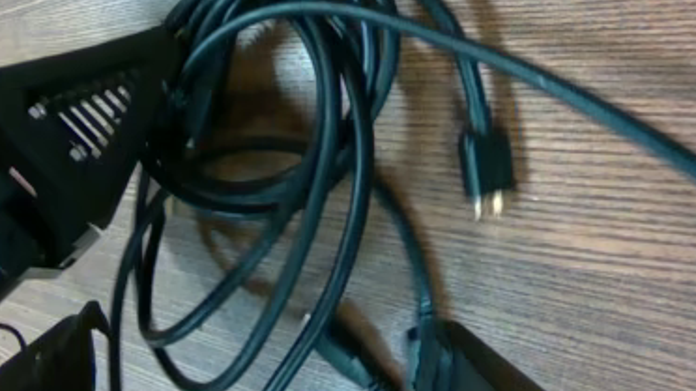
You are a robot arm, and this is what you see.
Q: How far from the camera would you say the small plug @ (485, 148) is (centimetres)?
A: Roughly 18.6 cm.
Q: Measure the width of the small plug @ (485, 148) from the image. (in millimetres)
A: Roughly 15 mm.
